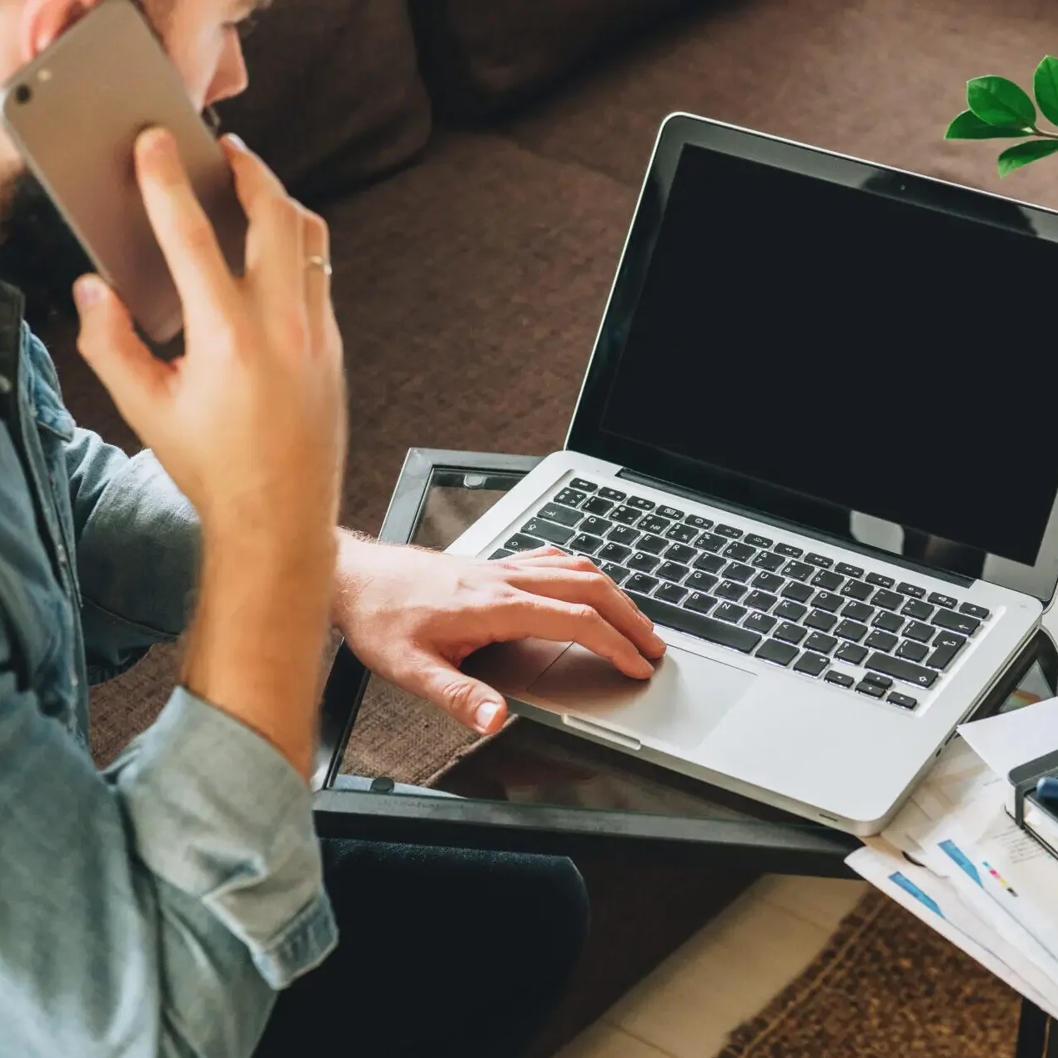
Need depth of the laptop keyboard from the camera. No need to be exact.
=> approximately 147 cm
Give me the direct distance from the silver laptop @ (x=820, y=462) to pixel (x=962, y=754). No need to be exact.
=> approximately 24 cm
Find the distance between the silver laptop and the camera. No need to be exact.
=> approximately 152 cm
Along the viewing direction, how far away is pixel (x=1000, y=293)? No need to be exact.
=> approximately 147 cm
